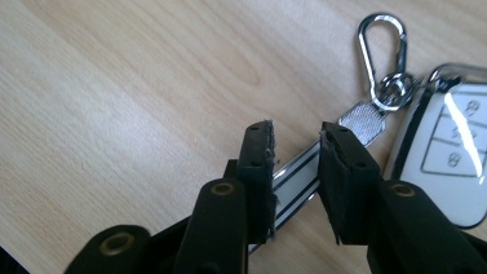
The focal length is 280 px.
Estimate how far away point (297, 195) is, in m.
0.123
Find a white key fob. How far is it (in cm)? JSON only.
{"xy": [450, 151], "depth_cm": 10.9}
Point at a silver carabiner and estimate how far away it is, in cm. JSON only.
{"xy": [393, 91], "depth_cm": 12.3}
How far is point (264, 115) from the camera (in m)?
0.129
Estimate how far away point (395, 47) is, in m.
0.128
